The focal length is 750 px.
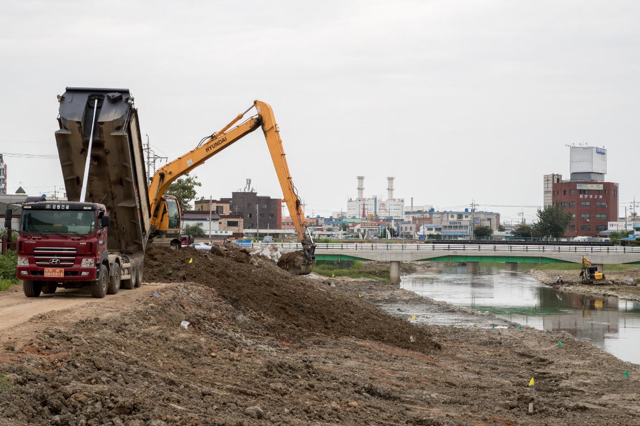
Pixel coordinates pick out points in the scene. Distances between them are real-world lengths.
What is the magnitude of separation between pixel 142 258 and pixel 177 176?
10.2 meters

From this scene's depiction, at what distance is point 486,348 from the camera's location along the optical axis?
32.1 metres

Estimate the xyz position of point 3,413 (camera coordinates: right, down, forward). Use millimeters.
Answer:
(-4328, 2748, 10214)

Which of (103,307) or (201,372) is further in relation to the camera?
(103,307)

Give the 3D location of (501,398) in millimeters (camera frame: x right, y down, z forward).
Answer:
(4861, 4958, 20104)

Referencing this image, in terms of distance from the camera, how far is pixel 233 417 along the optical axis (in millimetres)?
12351

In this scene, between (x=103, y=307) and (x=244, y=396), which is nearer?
(x=244, y=396)

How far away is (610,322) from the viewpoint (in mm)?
47545

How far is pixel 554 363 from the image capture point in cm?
2875

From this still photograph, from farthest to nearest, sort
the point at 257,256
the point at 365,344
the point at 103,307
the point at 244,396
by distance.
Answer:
the point at 257,256
the point at 365,344
the point at 103,307
the point at 244,396

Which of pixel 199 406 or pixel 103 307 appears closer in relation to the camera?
pixel 199 406

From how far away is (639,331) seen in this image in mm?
42948

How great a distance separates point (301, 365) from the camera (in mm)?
18287

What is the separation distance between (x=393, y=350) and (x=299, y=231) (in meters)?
11.0

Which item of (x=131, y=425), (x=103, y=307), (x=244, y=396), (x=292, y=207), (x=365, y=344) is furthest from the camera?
(x=292, y=207)

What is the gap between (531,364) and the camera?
27940 millimetres

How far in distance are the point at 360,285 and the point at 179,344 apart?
57342 millimetres

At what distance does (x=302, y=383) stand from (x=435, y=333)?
2117 cm

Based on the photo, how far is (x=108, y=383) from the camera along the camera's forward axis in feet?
41.8

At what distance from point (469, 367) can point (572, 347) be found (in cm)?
1026

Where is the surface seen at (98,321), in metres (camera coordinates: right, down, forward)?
(-5.04, 2.46, 16.96)

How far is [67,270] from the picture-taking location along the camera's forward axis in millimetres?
21042

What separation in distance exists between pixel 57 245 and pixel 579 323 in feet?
118
